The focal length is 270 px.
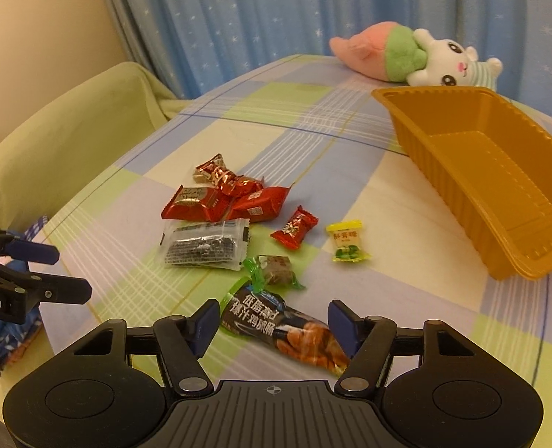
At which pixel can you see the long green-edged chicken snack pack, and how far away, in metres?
(277,325), 0.169 metres

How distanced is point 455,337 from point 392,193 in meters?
0.215

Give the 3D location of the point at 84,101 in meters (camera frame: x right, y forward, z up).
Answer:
(-0.839, 0.913, 0.555)

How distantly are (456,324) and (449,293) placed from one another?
0.087 ft

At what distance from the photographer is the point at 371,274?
207mm

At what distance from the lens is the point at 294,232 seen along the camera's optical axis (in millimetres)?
232

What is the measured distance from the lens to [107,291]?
0.789 feet

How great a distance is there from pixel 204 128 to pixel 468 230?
1.364 feet

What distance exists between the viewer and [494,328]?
15.0cm

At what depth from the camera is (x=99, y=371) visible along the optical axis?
0.052m

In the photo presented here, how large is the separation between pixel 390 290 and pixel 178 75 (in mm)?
1352

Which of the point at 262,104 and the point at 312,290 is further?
the point at 262,104

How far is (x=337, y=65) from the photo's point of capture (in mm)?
582

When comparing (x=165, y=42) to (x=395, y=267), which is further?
(x=165, y=42)

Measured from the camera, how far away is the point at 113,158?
112.3cm

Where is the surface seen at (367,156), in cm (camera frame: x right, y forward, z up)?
(10.9, 31.2, 8.2)

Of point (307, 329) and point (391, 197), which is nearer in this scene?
point (307, 329)

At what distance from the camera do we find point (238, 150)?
1.212ft
